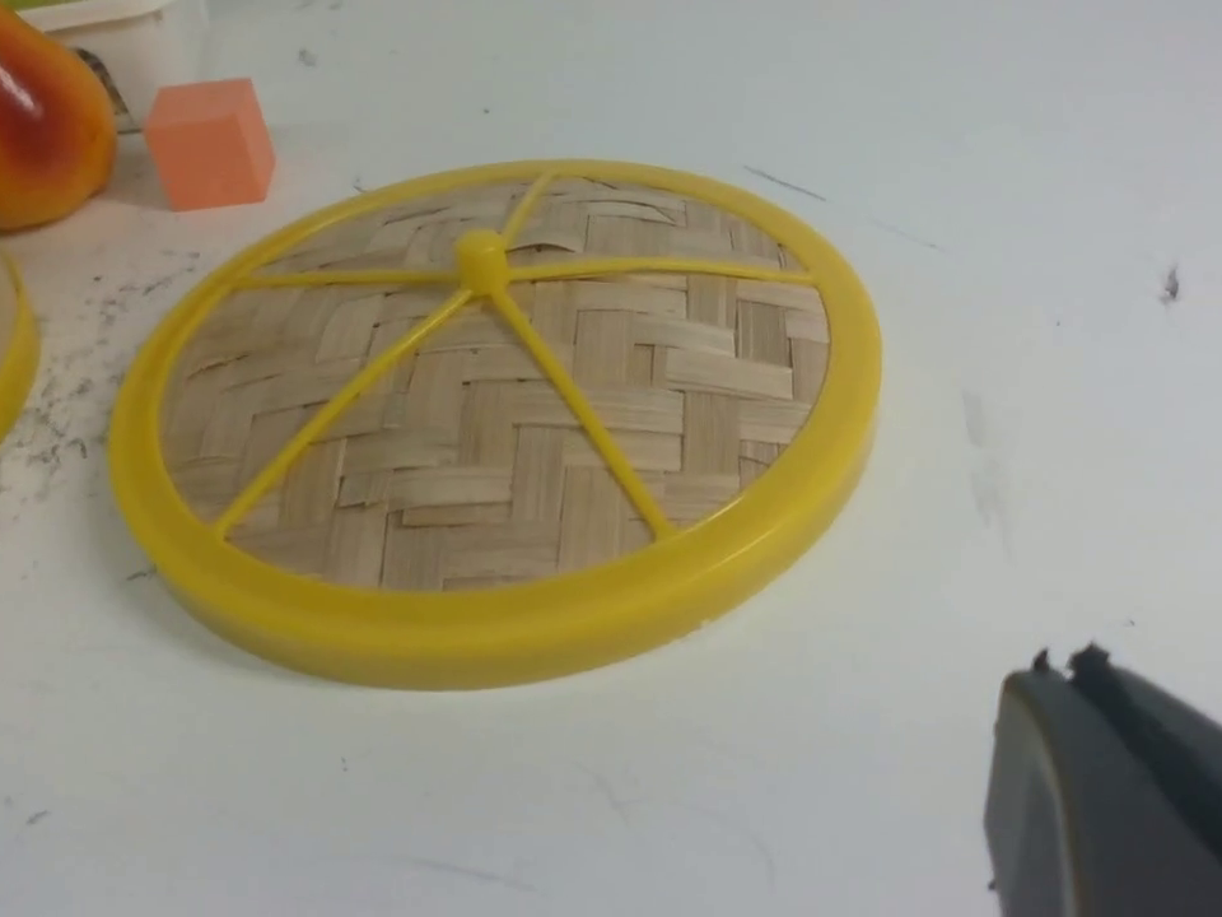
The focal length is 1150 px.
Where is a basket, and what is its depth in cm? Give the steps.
Position in the image: (489, 441)
Edge pixels: (117, 496), (878, 354)
Span in pixels = √((878 - 117)² + (496 - 354)²) = 774 px
True span ≈ 21.1 cm
Distance from the camera = focal length · true span / span in pixels = 1150 · 21.1 / 774 = 31.4 cm
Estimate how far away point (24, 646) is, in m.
0.303
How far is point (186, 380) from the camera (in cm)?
34.1
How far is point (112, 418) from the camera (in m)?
0.342
